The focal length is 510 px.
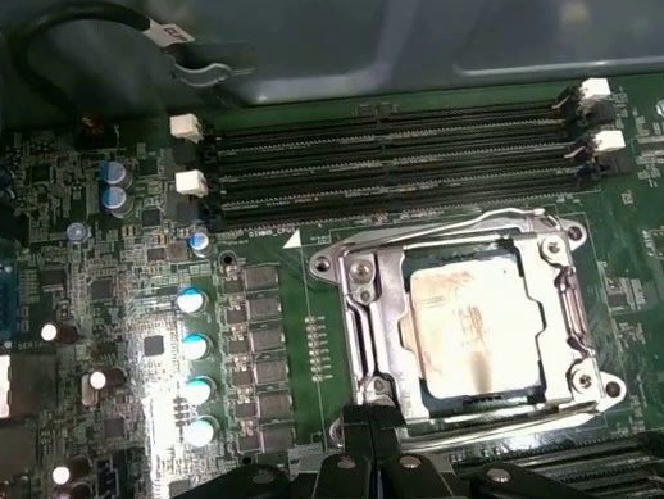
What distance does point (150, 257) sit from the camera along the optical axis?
174mm

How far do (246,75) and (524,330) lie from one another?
130mm

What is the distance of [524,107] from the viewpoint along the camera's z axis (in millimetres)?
193

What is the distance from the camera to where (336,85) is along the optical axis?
189 millimetres

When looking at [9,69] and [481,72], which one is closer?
[9,69]

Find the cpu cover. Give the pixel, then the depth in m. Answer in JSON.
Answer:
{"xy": [359, 307], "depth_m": 0.172}

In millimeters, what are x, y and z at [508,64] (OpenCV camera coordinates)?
(66, -70, 188)

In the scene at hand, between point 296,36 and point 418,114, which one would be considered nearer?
point 296,36

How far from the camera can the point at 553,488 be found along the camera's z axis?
0.10 meters

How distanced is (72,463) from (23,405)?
24 millimetres

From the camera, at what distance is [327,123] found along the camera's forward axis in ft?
0.61

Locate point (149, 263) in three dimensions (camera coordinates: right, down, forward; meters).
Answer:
(-0.062, 0.005, 0.175)

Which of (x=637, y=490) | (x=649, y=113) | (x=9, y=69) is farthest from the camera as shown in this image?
(x=649, y=113)

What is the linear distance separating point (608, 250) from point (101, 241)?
0.18 m

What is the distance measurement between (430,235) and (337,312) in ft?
0.14

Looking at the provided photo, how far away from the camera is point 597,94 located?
0.18m

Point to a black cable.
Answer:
(94, 12)

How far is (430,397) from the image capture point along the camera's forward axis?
0.550 feet

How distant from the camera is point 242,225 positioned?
177 millimetres
